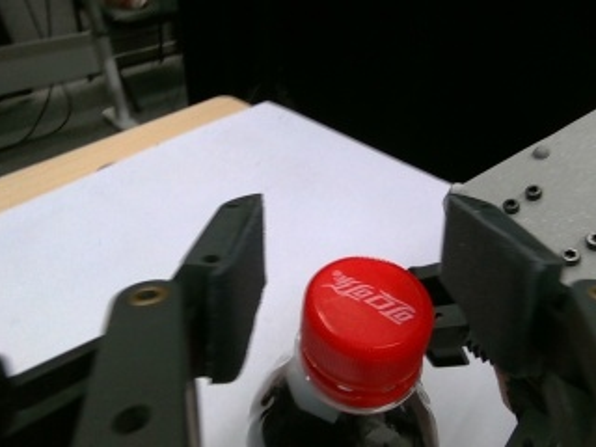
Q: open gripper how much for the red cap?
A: 32 millimetres
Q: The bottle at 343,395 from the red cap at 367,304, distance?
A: 24 millimetres
